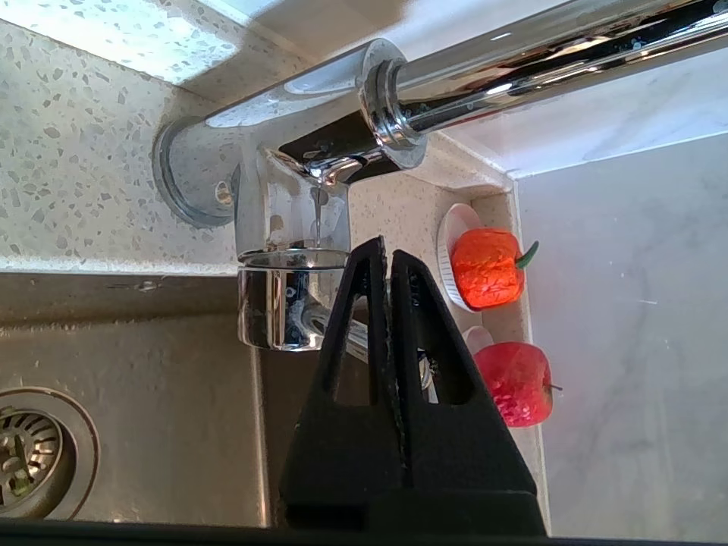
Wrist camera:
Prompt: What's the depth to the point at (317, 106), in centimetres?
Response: 18.4 centimetres

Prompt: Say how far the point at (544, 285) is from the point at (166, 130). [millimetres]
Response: 398 millimetres

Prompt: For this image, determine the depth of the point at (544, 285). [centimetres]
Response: 50.5 centimetres

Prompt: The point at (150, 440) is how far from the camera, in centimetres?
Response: 40.6 centimetres

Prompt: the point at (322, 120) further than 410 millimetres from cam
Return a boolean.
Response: false

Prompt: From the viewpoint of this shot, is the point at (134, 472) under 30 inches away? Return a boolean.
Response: true

